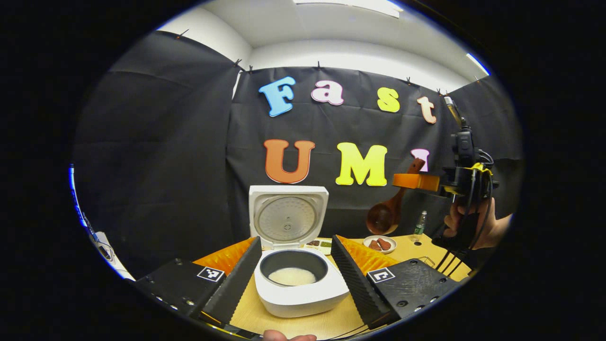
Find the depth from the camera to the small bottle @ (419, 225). 59 cm.
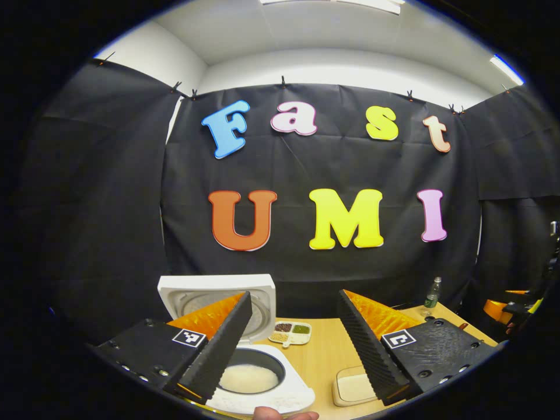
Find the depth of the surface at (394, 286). 69 cm.
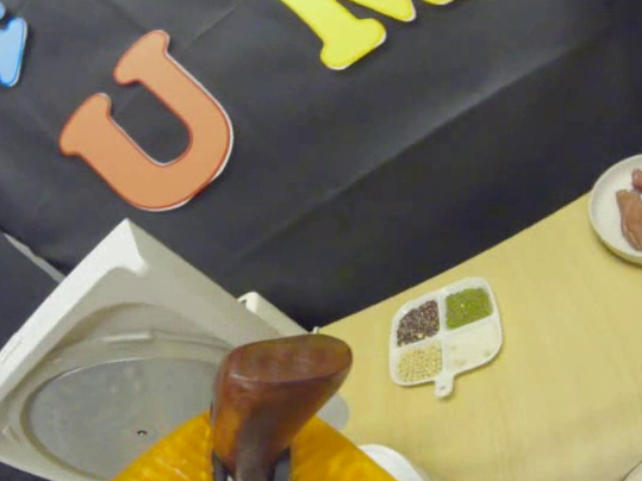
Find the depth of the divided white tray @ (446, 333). 49 cm.
